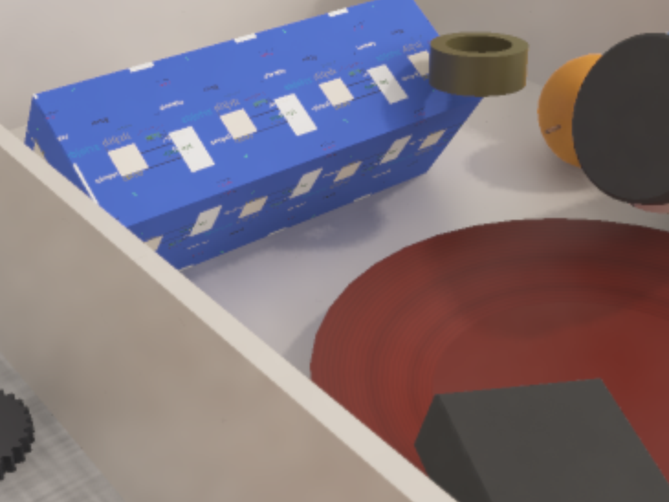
> Who's closer to the camera, the box @ <569, 491> or pixel <651, 46>?
the box @ <569, 491>
> Who's closer to the camera, pixel <191, 63> or pixel <530, 72>?
pixel <191, 63>
> Estimate how far pixel <138, 98> lies from the box @ <569, 491> in the physical scene. Answer in centimetres.
25.6 centimeters
> depth from camera for pixel <666, 327>
Answer in centimetres.
46.0 centimeters
> At what distance from the camera does pixel <138, 98> appear in centimetres?
46.0 centimeters
> camera to pixel <173, 83> distance pls
Answer in centimetres.
47.1 centimeters
> Is pixel <429, 121> less than 20 centimeters out from the lens? (Y/N)
N
